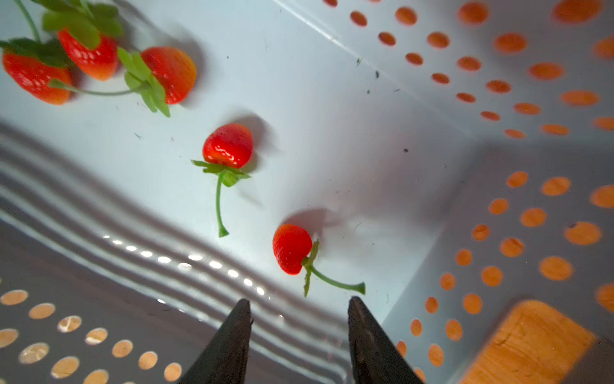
- end effector lateral offset to the red strawberry at (97, 61): left: 0.099 m
- jaw tips to the red strawberry at (97, 61) forward along the approach axis: 0.054 m
